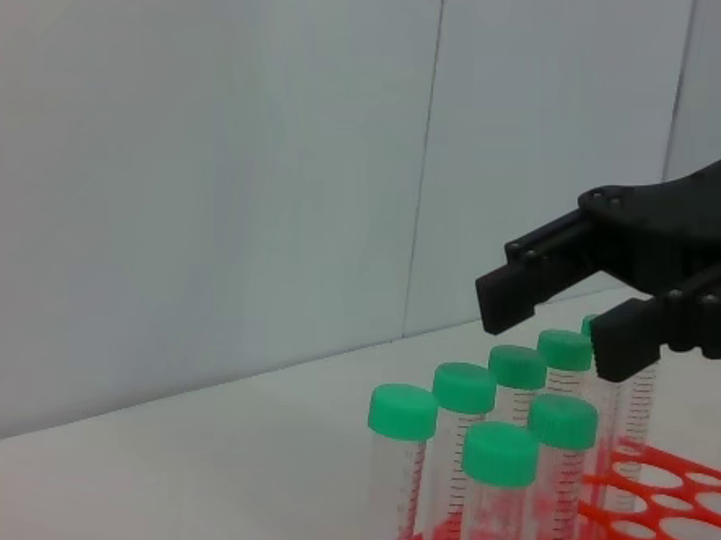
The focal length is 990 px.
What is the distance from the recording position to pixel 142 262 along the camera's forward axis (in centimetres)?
57.2

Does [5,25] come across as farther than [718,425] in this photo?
No

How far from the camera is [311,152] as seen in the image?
2.132 feet

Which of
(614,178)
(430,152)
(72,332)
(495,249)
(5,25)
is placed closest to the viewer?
(5,25)

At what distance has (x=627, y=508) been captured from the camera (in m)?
0.417

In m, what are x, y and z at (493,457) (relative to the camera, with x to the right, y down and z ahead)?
(0.037, 0.053, 0.283)

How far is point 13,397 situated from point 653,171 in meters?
0.683

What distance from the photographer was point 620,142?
3.064 ft

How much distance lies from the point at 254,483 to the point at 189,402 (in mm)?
108

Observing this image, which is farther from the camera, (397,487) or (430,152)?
(430,152)

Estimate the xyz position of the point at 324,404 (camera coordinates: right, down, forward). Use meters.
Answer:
(-0.022, 0.083, 0.617)

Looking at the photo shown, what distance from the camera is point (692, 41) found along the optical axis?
0.974 m

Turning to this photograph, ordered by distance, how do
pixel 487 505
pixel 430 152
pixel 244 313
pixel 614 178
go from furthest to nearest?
1. pixel 614 178
2. pixel 430 152
3. pixel 244 313
4. pixel 487 505

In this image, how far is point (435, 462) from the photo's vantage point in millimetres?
343

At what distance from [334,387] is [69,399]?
0.173 meters

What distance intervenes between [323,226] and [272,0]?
0.159 meters

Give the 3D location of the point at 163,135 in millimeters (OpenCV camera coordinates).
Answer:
(-113, -77, 561)

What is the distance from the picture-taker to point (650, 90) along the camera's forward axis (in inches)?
37.41

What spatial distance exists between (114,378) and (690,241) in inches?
14.27

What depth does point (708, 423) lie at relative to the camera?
2.191ft

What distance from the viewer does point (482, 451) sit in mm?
284

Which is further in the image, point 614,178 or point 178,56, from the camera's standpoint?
point 614,178

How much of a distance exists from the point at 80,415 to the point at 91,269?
0.087 metres
